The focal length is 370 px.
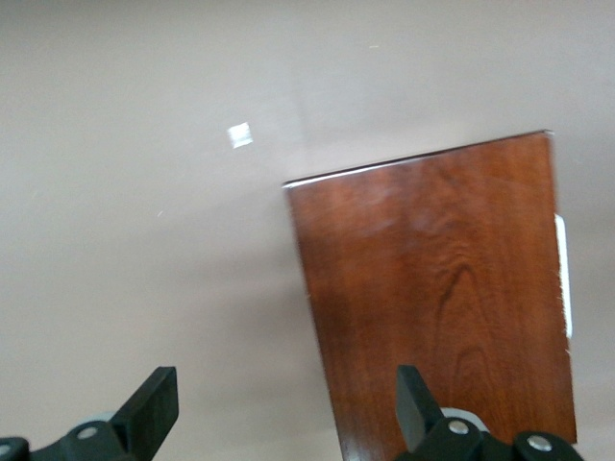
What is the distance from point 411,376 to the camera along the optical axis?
0.14m

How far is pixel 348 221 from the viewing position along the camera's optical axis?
0.35 metres

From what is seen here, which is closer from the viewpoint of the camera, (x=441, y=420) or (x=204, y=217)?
(x=441, y=420)

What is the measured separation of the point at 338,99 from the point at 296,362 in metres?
0.41

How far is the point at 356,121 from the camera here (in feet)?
1.77

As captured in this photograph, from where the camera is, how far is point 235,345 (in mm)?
591

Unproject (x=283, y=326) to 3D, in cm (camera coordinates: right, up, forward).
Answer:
(-4.2, -14.4, 58.8)

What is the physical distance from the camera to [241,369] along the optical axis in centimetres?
59.8

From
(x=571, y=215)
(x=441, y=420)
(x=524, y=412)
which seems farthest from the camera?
(x=571, y=215)

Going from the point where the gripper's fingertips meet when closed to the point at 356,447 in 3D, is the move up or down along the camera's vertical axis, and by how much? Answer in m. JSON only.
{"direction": "down", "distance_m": 0.165}

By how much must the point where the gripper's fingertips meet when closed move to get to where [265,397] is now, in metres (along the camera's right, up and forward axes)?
(-0.063, -0.204, 0.443)

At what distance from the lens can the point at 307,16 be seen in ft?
1.69

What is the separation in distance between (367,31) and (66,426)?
2.536ft

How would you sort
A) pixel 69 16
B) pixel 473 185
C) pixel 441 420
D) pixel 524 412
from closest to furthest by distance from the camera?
pixel 441 420, pixel 473 185, pixel 524 412, pixel 69 16

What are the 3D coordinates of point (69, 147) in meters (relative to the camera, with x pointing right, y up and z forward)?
(-0.347, 0.126, 0.532)

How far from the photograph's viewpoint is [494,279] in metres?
0.37

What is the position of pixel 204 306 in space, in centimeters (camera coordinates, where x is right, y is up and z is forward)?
(-16.5, -11.2, 57.8)

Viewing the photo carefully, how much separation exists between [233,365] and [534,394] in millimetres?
418

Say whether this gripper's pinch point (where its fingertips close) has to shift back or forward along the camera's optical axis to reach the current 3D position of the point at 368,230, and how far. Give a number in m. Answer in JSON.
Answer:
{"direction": "forward", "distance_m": 0.192}

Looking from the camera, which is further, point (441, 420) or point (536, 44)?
point (536, 44)

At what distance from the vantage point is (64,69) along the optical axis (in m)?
0.52

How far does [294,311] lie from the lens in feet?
1.92

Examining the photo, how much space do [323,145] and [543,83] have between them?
1.099 ft

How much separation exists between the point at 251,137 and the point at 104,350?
1.330ft

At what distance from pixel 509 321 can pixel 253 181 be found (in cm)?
37.5

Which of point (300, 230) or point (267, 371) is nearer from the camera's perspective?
point (300, 230)

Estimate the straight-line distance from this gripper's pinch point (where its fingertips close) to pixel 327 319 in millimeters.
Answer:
208
